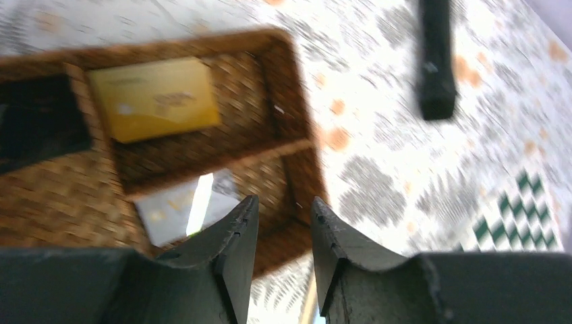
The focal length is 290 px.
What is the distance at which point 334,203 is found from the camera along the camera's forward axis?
0.357 meters

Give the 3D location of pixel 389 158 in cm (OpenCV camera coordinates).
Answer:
(13.8, -0.8, 39.2)

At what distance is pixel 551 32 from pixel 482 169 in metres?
0.321

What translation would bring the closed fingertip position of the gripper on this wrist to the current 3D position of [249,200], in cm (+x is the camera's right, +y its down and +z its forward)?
(-1.5, -0.2, -1.7)

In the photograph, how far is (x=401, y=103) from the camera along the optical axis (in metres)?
0.394

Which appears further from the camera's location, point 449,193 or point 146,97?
point 449,193

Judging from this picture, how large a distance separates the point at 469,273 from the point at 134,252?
4.0cm

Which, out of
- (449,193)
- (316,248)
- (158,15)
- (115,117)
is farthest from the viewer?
(449,193)

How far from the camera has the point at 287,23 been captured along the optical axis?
31.0cm

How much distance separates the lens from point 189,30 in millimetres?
266

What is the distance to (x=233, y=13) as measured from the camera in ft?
0.929

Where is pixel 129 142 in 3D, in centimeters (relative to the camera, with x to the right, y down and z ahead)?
(-13.7, -2.0, 25.1)

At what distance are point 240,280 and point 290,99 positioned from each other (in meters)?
0.194

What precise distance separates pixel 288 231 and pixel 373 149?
0.526 ft

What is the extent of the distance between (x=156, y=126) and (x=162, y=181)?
0.055 metres

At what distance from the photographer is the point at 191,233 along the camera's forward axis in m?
0.272

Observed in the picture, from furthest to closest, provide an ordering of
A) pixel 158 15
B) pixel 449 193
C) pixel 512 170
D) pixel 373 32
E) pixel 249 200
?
pixel 512 170
pixel 449 193
pixel 373 32
pixel 158 15
pixel 249 200

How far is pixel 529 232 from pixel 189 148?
0.677 metres

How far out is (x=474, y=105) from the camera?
46.7cm

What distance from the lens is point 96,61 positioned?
191mm

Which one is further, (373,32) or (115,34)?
(373,32)

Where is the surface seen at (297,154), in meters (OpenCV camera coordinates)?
(0.010, -0.011, 0.281)

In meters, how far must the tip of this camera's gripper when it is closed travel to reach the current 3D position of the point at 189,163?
0.154

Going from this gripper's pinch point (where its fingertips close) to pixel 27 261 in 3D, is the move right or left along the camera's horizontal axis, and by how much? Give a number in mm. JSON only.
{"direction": "left", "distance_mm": 28}

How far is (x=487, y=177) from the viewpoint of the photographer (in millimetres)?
499

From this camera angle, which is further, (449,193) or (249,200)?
(449,193)

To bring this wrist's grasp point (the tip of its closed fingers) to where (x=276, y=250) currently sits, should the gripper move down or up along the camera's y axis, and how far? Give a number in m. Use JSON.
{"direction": "down", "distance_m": 0.063}
